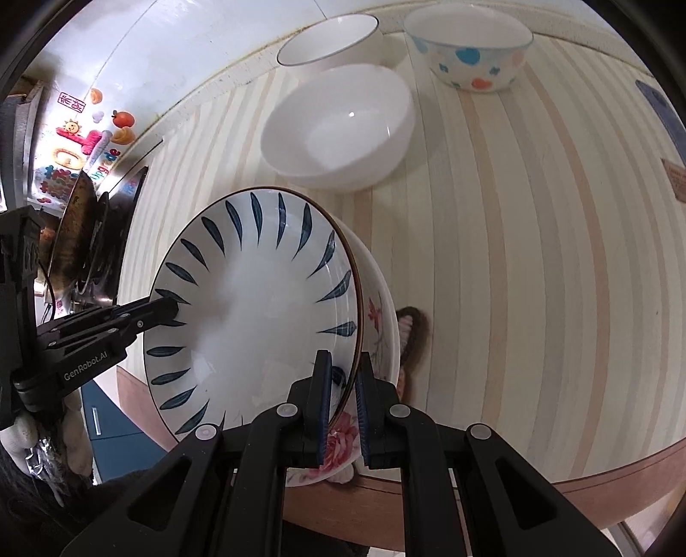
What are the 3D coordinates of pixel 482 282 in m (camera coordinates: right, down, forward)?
(0.089, -0.004, 0.150)

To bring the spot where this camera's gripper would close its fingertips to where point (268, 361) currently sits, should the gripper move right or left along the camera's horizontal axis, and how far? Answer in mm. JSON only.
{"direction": "left", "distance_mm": 45}

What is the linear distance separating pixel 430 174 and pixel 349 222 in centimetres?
7.1

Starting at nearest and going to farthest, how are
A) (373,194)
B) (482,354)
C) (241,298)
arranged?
(482,354) → (241,298) → (373,194)

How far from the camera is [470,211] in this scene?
158 millimetres

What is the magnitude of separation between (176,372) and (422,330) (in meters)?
0.180

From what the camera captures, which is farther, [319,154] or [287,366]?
[319,154]

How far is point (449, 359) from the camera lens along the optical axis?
0.495 feet

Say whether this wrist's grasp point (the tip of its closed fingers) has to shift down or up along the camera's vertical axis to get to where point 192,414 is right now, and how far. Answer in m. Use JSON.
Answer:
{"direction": "down", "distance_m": 0.055}

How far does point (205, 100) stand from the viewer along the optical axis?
0.318 metres

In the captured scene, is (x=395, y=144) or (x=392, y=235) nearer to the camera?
(x=395, y=144)

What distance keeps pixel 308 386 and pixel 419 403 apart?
97 millimetres

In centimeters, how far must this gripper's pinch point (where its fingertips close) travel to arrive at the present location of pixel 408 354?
5.3

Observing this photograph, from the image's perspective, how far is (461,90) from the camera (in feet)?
0.555

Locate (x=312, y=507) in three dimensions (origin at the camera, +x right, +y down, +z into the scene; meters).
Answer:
(-0.024, 0.185, 0.166)

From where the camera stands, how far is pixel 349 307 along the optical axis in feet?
0.415

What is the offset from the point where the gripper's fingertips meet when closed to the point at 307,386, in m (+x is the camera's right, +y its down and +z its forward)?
(-0.013, -0.001, -0.039)

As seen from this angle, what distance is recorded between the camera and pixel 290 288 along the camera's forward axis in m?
0.149

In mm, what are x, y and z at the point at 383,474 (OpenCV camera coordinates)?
(30, 131, 152)

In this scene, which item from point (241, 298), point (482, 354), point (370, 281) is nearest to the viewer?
point (370, 281)

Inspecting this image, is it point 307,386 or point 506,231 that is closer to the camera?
point 307,386

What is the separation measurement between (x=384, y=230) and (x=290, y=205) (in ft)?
0.232

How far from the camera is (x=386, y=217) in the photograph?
18.1cm

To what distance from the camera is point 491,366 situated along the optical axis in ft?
0.458

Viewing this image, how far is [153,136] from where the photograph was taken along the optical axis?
14.90 inches

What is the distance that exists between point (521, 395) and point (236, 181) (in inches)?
12.47

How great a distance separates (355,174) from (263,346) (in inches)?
4.79
